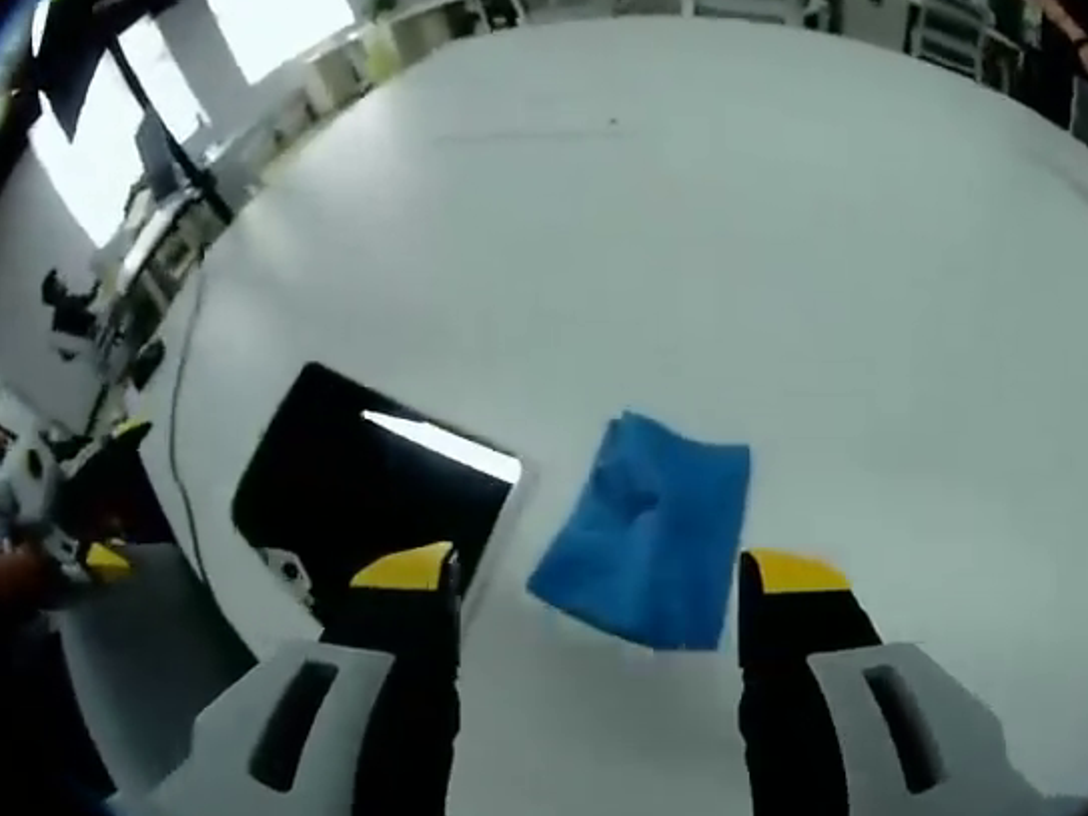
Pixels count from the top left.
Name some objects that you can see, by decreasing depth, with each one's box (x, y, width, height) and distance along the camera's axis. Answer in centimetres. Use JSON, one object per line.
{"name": "black tablet", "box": [232, 363, 289, 263], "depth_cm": 24.3}
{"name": "blue cloth", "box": [529, 413, 222, 237], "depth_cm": 18.0}

